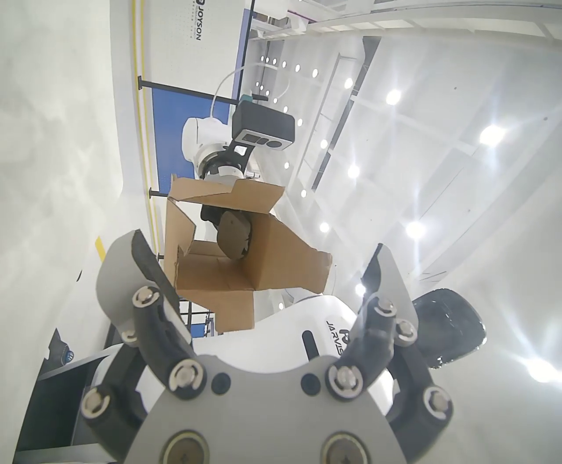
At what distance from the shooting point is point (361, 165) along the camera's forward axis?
4907 mm

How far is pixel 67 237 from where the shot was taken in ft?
1.100

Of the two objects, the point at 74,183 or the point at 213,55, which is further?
the point at 213,55

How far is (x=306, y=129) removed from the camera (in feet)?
20.806

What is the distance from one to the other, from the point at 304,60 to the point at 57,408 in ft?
26.980

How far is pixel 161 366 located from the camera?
2.42 inches

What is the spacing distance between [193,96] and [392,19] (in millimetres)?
3823

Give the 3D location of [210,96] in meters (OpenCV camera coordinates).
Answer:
(-0.715, -1.712, 2.514)

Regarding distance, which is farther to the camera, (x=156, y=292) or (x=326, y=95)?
(x=326, y=95)

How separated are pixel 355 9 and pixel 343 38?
0.978 metres

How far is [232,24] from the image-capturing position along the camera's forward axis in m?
2.101

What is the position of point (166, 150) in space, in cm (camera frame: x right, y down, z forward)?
(-143.0, -119.3, 289.0)

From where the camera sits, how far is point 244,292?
198 millimetres

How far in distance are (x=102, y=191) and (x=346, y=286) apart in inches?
213.71

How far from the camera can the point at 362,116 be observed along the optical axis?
15.662 ft

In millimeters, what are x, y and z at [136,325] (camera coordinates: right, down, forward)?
(-46, 31, 70)

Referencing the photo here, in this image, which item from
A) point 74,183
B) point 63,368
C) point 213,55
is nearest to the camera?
point 74,183

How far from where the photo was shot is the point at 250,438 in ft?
0.148

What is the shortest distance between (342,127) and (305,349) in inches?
239.54

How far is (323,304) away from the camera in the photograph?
512mm

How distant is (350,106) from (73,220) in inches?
244.65

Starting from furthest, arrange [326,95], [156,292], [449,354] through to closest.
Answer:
[326,95], [449,354], [156,292]
